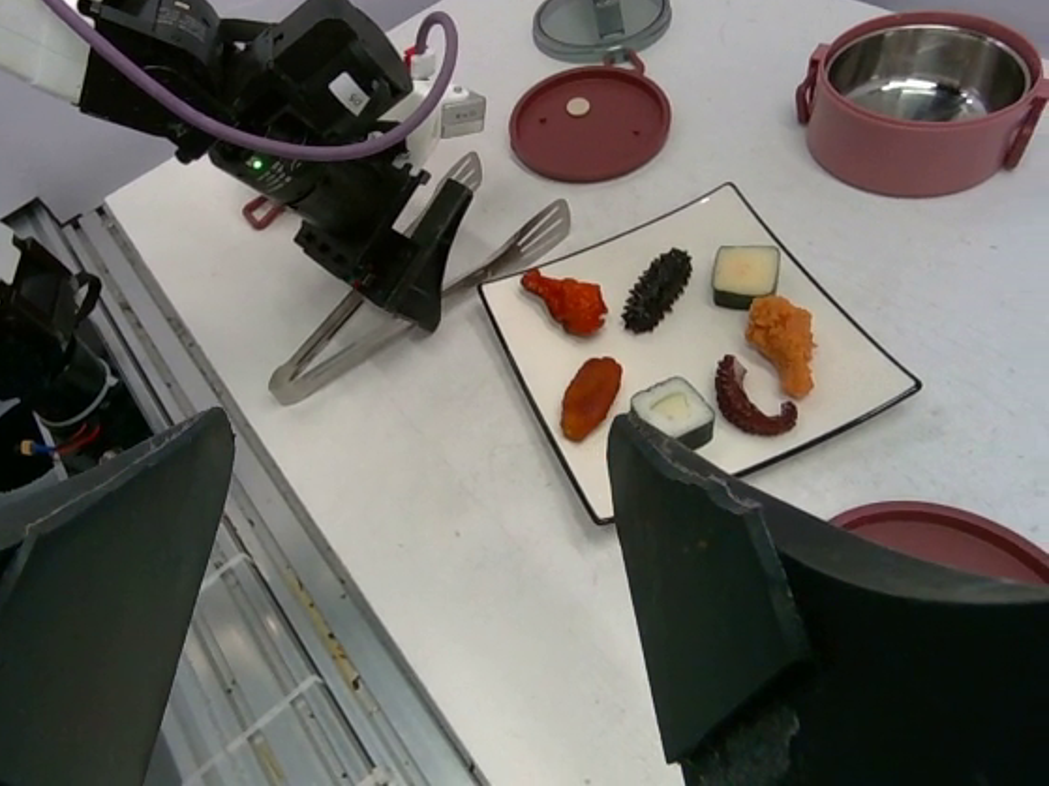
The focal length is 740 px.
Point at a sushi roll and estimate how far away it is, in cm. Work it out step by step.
Pixel: (667, 406)
Opposite edges: (645, 390), (714, 429)
Apparent size = √((714 − 645)² + (429 − 390)²) = 79 px
True size ≈ 4.7 cm
Distance from the camera = focal length × true size / apparent size = 740 × 4.7 / 79 = 44.0 cm
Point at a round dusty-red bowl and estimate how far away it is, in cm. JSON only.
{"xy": [881, 152], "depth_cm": 53.6}
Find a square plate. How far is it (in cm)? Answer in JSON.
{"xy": [864, 381], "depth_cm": 46.9}
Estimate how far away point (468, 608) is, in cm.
43.8
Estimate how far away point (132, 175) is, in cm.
84.8
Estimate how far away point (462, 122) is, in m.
0.477
